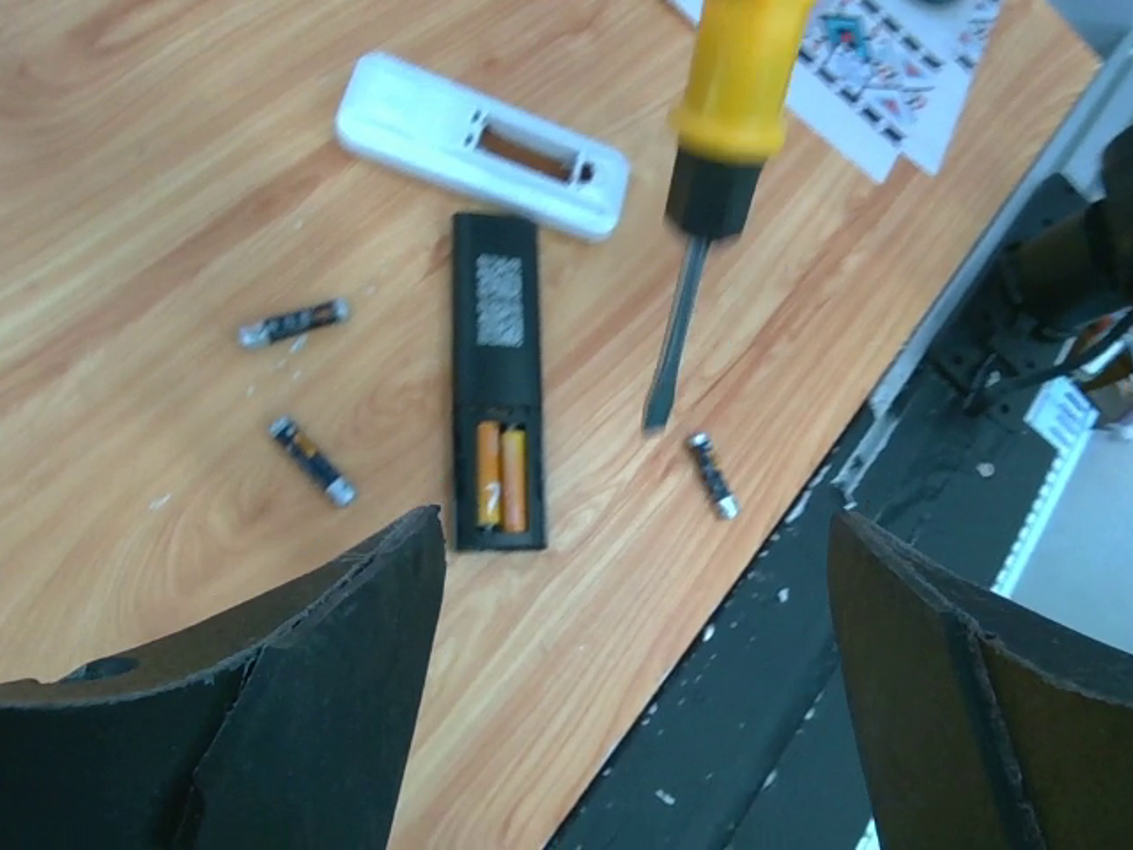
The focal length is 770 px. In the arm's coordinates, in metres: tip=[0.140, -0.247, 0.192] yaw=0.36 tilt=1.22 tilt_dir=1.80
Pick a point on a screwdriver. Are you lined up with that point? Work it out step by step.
Screwdriver: pixel (730, 114)
Where the gripper would land if it went straight down: (480, 598)
Offset right in the picture ≈ -0.006 m, ignoring height (the point only appears right of the landing spot because of the viewpoint)
Offset up in the picture ≈ 0.050 m
Picture right, in the arm's axes = (cos(yaw), sin(yaw)) = (cos(0.36), sin(0.36)) = (0.936, 0.352)
Picture up, in the arm's axes = (-sin(yaw), cos(yaw)) = (-0.352, 0.936)
Move = offset right · picture right + offset up · picture up = -0.006 · (0.936, 0.352) + 0.050 · (-0.352, 0.936) = (-0.023, 0.045) m
New position = tip + move = (0.140, -0.247) + (-0.023, 0.045) = (0.117, -0.202) m
Length of the move = √((-0.023)² + 0.045²) = 0.051 m
Lined up (within 0.02 m)? 0.051 ≥ 0.02, so no
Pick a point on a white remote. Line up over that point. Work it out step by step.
White remote: pixel (422, 124)
Where the gripper would land if it went straight down: (480, 598)
Offset right in the picture ≈ -0.044 m
Offset up in the picture ≈ 0.199 m
Picture right, in the arm's axes = (cos(yaw), sin(yaw)) = (cos(0.36), sin(0.36)) = (0.936, 0.352)
Picture up, in the arm's axes = (-sin(yaw), cos(yaw)) = (-0.352, 0.936)
Move = offset right · picture right + offset up · picture up = -0.044 · (0.936, 0.352) + 0.199 · (-0.352, 0.936) = (-0.111, 0.171) m
New position = tip + move = (0.140, -0.247) + (-0.111, 0.171) = (0.029, -0.076) m
Length of the move = √((-0.111)² + 0.171²) = 0.204 m
Lined up before moving (within 0.02 m)? 0.204 ≥ 0.02, so no
